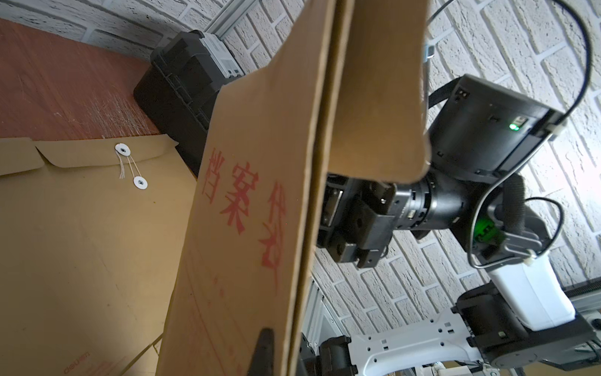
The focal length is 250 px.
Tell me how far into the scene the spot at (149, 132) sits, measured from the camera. 48.6cm
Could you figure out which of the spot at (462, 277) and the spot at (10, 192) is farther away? The spot at (462, 277)
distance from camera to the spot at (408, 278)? 75.0cm
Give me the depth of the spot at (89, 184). 33.1cm
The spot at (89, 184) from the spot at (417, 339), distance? 56.2cm
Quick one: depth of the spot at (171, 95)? 47.9cm
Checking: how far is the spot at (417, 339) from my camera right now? 43.8cm
